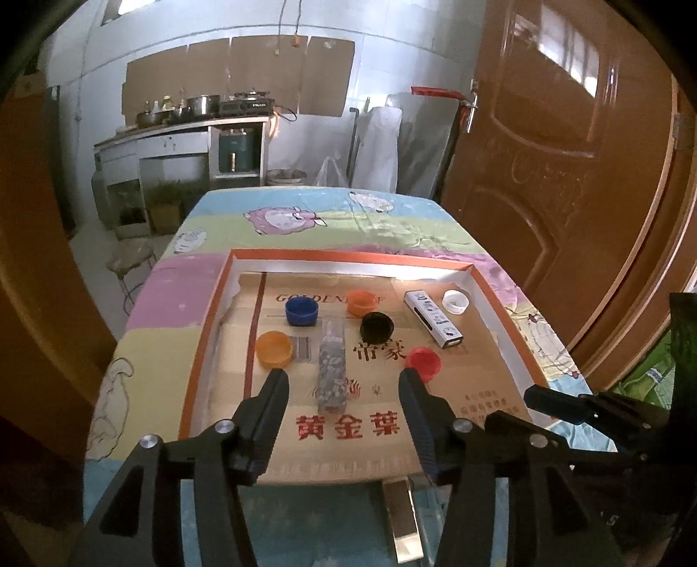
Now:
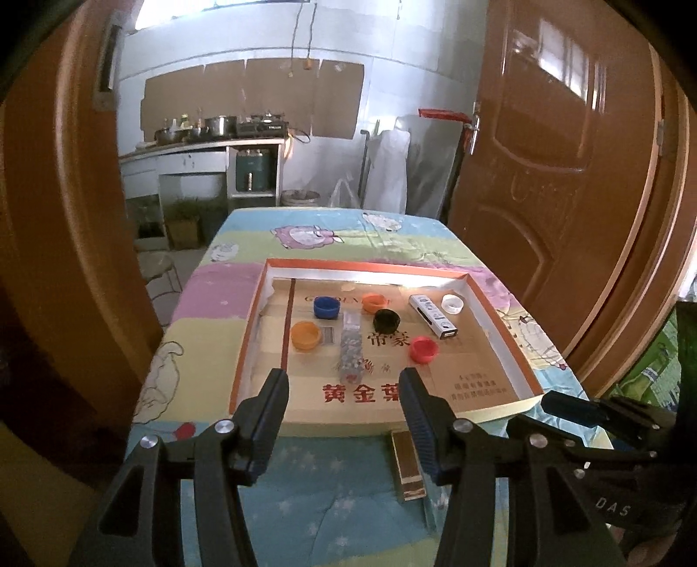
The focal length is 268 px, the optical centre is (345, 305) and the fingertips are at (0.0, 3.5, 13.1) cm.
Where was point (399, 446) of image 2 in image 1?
[392, 497]
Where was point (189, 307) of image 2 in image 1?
[143, 313]
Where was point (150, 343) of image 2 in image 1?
[98, 361]
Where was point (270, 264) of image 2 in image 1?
[236, 256]
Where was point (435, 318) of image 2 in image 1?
[437, 322]
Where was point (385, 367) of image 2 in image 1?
[375, 389]
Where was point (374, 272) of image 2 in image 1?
[362, 263]
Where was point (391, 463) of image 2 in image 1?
[382, 517]
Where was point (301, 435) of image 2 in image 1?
[270, 482]
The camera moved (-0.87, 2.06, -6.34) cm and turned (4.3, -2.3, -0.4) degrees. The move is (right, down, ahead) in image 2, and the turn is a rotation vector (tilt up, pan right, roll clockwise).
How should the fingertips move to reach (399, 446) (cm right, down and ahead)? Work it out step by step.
In image 1: (392, 497)
Lens distortion: too large to triangulate
Estimated depth ≈ 18.5 cm
Right of the camera ≈ 4.2 cm
Down from the camera ≈ 11.0 cm
Offset = (right, down, depth) − fingertips = (4.2, 11.0, 18.5) − (0.0, 3.5, 13.1) = (4.2, 7.5, 5.4) cm
Between the fingers? no
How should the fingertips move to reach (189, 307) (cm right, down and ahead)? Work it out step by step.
In image 1: (143, 313)
Lens distortion: too large to triangulate
Estimated depth ≈ 29.3 cm
Right of the camera ≈ -19.4 cm
Down from the camera ≈ 0.3 cm
Offset = (right, down, depth) − fingertips = (-19.4, 0.3, 29.3) − (0.0, 3.5, 13.1) = (-19.4, -3.2, 16.2) cm
Between the fingers? no
